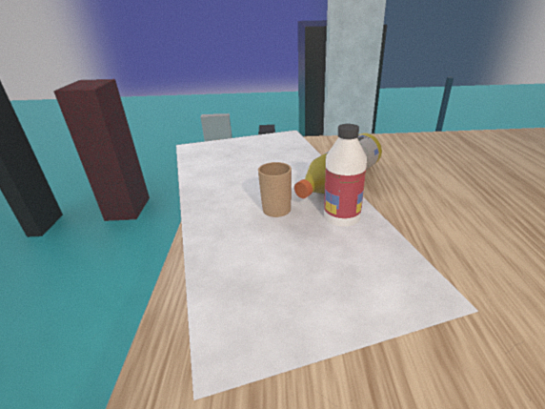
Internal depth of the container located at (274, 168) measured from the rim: 7.1 cm
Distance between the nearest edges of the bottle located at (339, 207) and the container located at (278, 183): 5.5 cm
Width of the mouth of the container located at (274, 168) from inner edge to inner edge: 4.8 cm
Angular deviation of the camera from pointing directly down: 59 deg
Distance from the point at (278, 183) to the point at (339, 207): 10.1 cm
